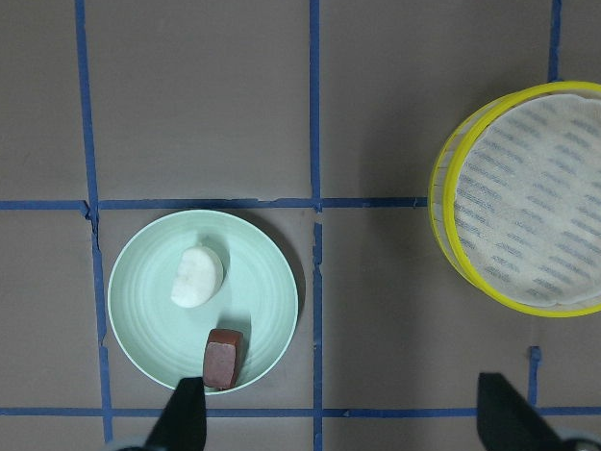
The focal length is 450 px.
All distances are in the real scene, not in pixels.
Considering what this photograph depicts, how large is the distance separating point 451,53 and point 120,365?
49.3 centimetres

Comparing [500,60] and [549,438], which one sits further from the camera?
[500,60]

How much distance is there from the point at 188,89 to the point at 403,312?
13.05 inches

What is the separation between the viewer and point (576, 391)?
1.633 feet

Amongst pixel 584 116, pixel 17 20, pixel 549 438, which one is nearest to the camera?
pixel 549 438

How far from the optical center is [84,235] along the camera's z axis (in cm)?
48.8

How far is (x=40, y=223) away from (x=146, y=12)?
25.2 centimetres

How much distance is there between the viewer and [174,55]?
46.5 centimetres

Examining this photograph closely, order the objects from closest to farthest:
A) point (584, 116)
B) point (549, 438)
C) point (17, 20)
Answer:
point (549, 438) → point (584, 116) → point (17, 20)

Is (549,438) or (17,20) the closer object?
(549,438)

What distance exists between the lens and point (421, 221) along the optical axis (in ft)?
1.57

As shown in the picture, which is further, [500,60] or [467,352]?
[467,352]

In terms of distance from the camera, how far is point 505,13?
1.484 ft

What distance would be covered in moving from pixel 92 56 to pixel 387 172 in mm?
331

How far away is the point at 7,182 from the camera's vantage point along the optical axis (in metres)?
0.48

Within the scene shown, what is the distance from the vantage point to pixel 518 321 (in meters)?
0.49

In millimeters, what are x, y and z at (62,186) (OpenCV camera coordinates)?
(-256, -43, 483)

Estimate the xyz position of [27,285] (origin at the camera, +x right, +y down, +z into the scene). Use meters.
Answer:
(-0.303, 0.066, 0.496)

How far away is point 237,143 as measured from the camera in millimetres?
474

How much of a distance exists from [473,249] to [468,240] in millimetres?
10

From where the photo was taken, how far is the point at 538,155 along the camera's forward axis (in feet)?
1.46

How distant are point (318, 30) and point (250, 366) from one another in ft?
1.19

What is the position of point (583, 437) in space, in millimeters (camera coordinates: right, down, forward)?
(319, 239, 497)
